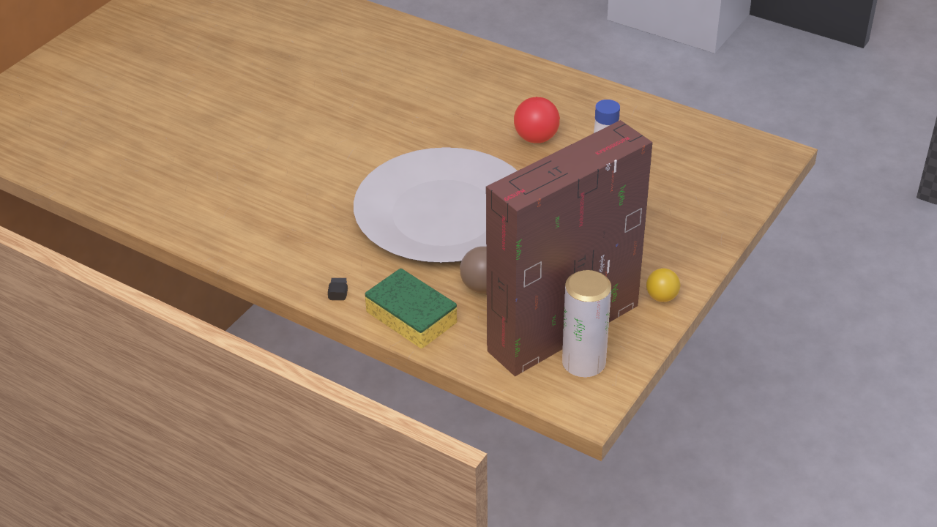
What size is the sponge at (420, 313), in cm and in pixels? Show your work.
True size ≈ 10.6 cm
Edge pixels: (377, 284), (445, 330)
Apparent size = √((445 - 377)² + (330 - 284)²) = 82 px
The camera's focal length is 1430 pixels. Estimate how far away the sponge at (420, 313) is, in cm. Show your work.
Distance = focal length × true size / apparent size = 1430 × 10.6 / 82 = 184.9 cm
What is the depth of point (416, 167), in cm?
201.0
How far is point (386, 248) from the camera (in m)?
1.870
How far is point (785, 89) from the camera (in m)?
3.677
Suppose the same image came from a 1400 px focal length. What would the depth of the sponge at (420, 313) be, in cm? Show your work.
Distance = focal length × true size / apparent size = 1400 × 10.6 / 82 = 181.0 cm
